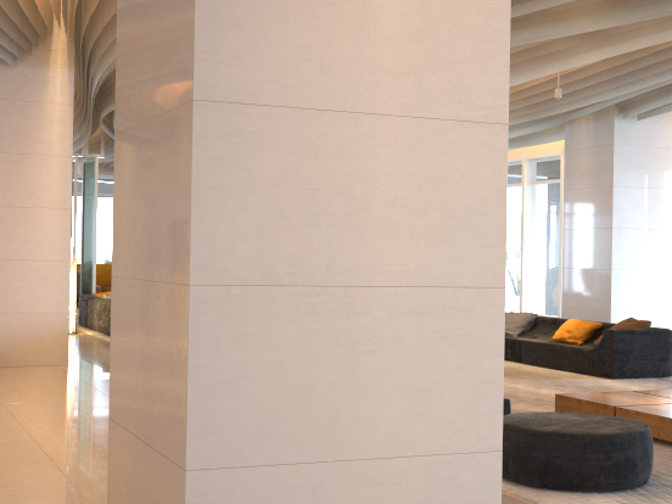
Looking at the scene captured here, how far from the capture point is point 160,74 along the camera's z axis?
4053mm

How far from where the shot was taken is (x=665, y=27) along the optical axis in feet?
33.9

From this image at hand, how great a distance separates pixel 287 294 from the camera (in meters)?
3.78

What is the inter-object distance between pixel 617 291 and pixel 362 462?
12.9m

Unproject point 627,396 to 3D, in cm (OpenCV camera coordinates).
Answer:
(246, 122, 912)

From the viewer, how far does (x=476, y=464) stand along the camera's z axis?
4087mm

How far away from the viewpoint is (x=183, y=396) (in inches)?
145

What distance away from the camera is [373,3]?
154 inches

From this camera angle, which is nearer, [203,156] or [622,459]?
[203,156]

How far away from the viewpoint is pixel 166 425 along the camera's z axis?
387 centimetres

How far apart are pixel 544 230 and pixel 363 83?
1892 cm

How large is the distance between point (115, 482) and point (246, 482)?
113 centimetres

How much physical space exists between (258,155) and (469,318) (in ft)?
3.36

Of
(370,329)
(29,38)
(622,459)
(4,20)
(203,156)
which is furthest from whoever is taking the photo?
(29,38)

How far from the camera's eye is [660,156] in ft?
54.0

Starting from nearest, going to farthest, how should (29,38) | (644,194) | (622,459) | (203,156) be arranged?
(203,156)
(622,459)
(29,38)
(644,194)

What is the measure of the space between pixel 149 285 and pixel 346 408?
3.00 ft

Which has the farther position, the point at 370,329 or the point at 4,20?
the point at 4,20

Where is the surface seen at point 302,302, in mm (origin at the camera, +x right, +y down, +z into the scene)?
(-118, 178, 3801)

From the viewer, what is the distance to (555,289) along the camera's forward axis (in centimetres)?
2194

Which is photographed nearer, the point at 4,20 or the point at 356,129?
the point at 356,129

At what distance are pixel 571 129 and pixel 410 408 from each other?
13.8 m

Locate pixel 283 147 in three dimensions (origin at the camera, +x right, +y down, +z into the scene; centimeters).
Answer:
(-18, -36, 377)
